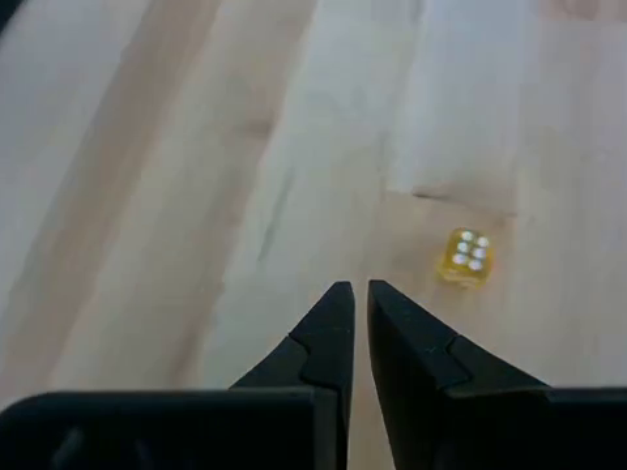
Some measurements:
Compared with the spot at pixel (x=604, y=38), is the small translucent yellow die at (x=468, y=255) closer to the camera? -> Yes.
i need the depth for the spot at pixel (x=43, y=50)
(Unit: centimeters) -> 19.3 centimeters.
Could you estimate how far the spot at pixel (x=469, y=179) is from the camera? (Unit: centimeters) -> 14.6 centimeters.
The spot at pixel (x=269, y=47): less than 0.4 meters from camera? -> Yes.
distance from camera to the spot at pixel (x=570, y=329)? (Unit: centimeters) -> 12.4 centimeters.
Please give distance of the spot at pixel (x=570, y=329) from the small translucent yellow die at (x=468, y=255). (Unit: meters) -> 0.038 meters.
